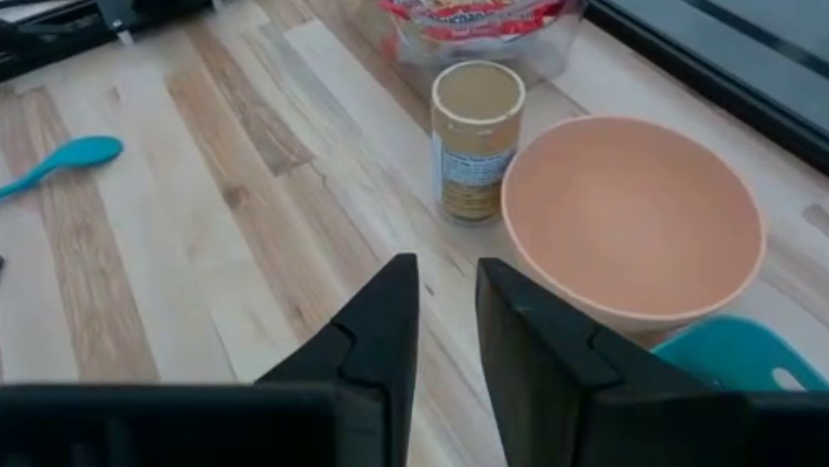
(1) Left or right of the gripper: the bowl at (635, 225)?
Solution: right
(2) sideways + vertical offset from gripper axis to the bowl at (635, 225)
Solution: 6.1 in right / 4.0 in down
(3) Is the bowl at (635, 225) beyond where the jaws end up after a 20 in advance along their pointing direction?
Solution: no
